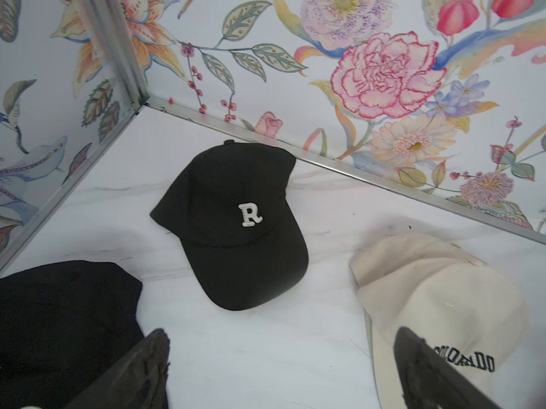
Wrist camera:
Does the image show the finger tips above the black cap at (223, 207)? No.
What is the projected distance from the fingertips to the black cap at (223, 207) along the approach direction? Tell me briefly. 224 mm ahead.
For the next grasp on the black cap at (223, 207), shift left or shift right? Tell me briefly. I'd say left.
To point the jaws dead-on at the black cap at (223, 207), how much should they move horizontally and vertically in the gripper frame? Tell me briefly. Move 80 mm left and 57 mm down.
